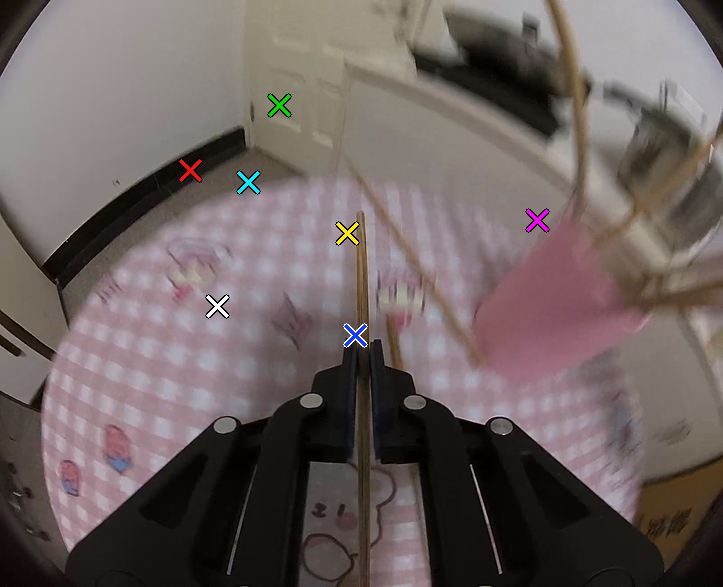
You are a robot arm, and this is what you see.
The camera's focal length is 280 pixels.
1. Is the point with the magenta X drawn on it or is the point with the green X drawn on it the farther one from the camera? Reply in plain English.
The point with the green X drawn on it is further.
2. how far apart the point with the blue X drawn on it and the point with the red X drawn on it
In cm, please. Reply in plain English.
Around 154.8 cm.
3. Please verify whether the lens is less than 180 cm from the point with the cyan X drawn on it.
Yes.
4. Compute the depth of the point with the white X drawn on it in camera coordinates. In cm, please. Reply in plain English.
I'd estimate 16.9 cm.
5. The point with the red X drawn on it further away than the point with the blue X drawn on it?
Yes.
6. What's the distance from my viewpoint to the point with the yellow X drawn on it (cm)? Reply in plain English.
It's roughly 22.5 cm from the lens.
